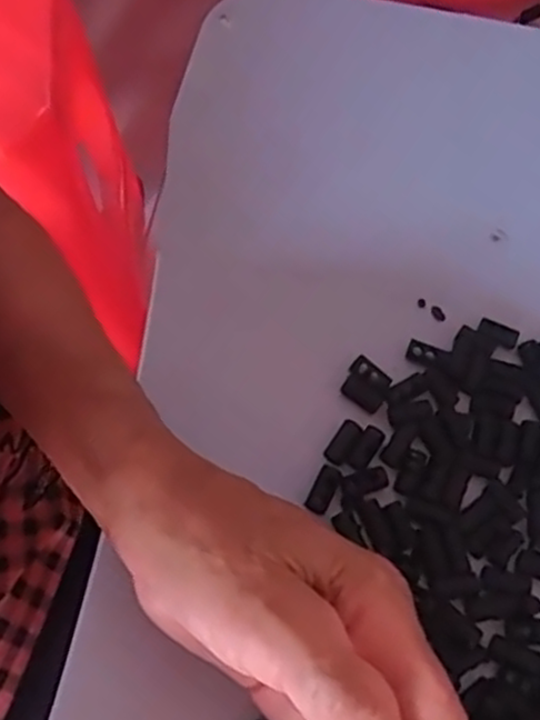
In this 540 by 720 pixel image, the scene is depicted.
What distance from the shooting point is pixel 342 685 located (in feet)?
0.667

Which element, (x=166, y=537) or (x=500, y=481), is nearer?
(x=166, y=537)

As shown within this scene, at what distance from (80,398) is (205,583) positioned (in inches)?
3.70

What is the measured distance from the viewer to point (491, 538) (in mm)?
298

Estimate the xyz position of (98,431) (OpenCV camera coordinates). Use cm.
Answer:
(-5.9, 2.4, 26.5)

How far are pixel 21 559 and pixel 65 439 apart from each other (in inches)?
5.17

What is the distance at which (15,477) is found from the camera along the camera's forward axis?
39.7cm

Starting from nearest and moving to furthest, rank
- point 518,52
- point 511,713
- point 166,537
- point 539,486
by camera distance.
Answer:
point 166,537 → point 511,713 → point 539,486 → point 518,52

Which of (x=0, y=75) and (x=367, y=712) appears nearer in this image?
(x=367, y=712)

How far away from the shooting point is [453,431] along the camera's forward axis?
317mm

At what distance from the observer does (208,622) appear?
8.43 inches

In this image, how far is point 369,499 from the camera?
0.303 metres

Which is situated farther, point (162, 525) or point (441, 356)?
point (441, 356)

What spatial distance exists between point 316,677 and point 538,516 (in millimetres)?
138

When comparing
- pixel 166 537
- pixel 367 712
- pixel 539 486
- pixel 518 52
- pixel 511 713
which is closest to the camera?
pixel 367 712

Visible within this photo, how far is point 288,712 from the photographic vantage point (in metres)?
0.250

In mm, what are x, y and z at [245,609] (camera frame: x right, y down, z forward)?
(-7, 66, 208)

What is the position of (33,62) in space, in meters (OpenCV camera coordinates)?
(-0.249, -0.313, 0.785)

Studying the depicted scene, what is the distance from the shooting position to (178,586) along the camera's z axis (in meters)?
0.221

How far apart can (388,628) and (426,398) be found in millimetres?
124

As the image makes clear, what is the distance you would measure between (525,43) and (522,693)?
342 mm

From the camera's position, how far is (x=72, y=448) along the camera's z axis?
10.90 inches
